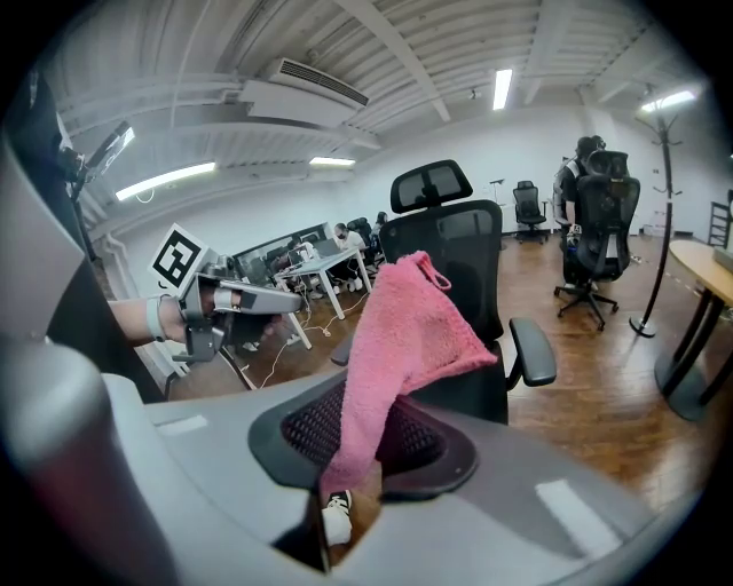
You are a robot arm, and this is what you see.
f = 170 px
Checking: how far is the surface at (473, 204) from my camera right now? Use a full sentence.
The camera is separated from the surface at (473, 204) by 50.7cm.
I need to know which of the pink cloth seen at (402, 338) and the surface at (441, 190) is farther from the camera. Use a full sentence.
Seen from the camera, of the pink cloth seen at (402, 338) and the surface at (441, 190) the further one is the surface at (441, 190).
Give me the range from the camera to the surface at (385, 269). Use a full sentence.
The surface at (385, 269) is at a depth of 10.2cm.
